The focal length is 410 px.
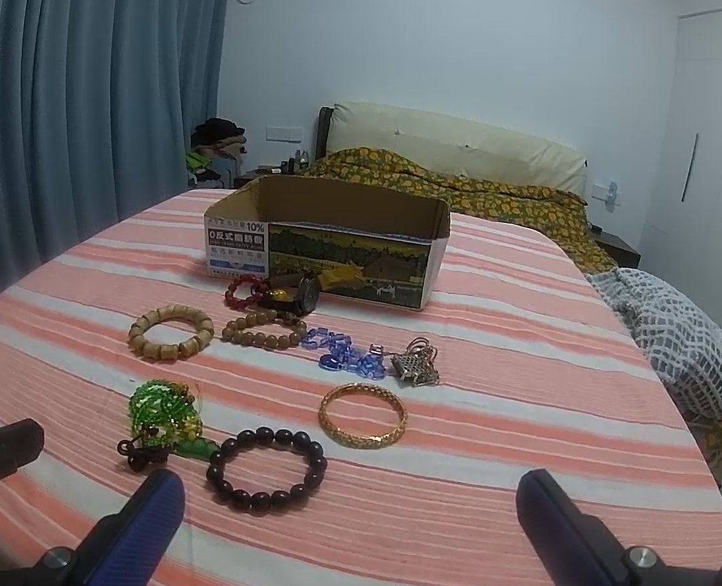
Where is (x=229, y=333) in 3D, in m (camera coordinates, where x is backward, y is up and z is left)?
(-0.375, -0.037, 0.127)

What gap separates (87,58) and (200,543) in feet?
6.25

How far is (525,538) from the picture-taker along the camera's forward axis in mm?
209

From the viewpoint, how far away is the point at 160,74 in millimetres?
1704

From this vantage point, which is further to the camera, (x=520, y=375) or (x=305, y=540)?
(x=520, y=375)

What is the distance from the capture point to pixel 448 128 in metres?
2.33

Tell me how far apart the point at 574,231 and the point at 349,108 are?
1.55m

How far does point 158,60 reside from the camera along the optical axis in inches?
64.84

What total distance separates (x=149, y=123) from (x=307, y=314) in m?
1.87

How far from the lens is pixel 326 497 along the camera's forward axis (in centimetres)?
22.9

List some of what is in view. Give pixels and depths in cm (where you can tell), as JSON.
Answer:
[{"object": "black bead bracelet", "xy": [266, 469]}, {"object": "open cardboard box", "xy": [327, 246], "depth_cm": 45.3}, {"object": "bed", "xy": [455, 173], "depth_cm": 236.8}, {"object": "gold bangle", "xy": [363, 415]}, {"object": "tan wooden bracelet", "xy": [170, 331]}]

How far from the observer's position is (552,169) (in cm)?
229.0

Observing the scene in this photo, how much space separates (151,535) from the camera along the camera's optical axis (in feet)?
0.26

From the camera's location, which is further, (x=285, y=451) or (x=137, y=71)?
(x=137, y=71)

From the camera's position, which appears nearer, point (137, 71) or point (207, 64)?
point (137, 71)

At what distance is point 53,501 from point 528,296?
0.58 meters

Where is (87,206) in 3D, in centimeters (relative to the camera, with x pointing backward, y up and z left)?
(-149.7, 43.6, 121.7)

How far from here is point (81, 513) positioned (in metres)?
0.18
